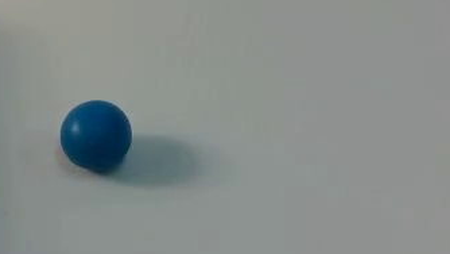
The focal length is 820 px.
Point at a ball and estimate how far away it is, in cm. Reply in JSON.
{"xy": [97, 135], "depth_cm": 49.0}
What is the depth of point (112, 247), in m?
0.480
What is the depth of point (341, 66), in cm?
58.9
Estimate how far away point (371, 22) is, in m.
0.623
